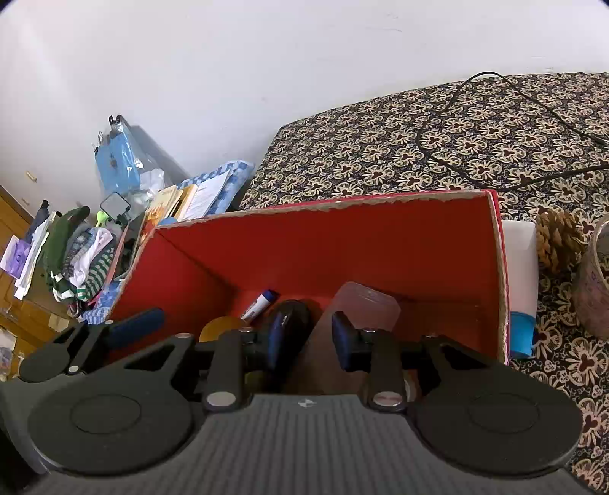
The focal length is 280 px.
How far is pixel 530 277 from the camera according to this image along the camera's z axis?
16.8cm

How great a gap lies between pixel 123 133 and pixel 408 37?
705 mm

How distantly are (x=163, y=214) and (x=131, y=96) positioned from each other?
352 millimetres

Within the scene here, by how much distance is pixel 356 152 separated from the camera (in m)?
0.393

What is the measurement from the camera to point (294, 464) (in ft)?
0.125

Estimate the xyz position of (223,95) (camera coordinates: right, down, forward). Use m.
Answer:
(-0.179, -0.329, 0.535)

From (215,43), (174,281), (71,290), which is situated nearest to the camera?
(174,281)

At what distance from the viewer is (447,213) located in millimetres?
129

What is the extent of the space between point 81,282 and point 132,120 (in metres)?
0.456

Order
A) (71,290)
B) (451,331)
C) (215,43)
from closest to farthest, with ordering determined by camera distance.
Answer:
(451,331), (215,43), (71,290)

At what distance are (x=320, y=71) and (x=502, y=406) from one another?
1.794ft

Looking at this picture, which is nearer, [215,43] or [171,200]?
[215,43]

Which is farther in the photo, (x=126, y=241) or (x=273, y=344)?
(x=126, y=241)

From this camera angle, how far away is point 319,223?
0.567 ft

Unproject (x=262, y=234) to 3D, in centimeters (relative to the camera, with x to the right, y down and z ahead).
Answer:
(-3.2, -0.9, 20.5)

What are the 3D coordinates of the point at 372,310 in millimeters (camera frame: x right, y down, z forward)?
(50, 49, 208)

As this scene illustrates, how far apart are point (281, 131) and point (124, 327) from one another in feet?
1.623

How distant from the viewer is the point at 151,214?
0.579m

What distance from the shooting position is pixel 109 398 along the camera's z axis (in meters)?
0.046

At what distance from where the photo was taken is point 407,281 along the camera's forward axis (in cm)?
19.8

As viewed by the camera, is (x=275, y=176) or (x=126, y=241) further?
(x=126, y=241)

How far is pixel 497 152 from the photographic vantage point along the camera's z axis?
27.1 cm

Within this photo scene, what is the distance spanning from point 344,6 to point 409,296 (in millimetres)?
452
